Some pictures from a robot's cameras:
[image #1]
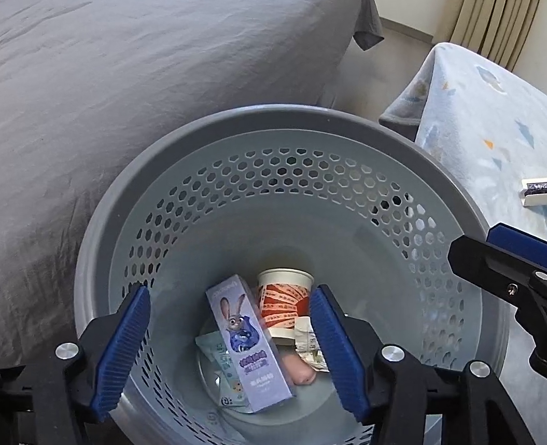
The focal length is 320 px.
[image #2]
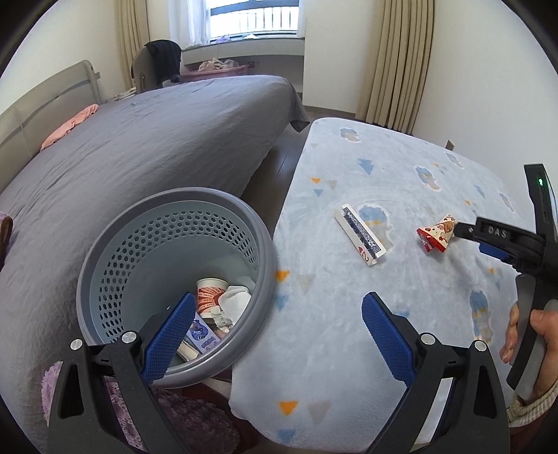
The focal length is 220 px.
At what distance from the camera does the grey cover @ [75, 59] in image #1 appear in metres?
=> 0.251 meters.
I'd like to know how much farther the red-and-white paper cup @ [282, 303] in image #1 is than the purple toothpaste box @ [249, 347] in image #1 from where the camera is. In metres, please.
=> 0.048 meters.
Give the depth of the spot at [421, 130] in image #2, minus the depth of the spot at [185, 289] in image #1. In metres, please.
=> 1.038 meters.
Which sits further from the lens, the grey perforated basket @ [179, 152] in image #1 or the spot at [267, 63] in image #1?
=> The spot at [267, 63] in image #1.
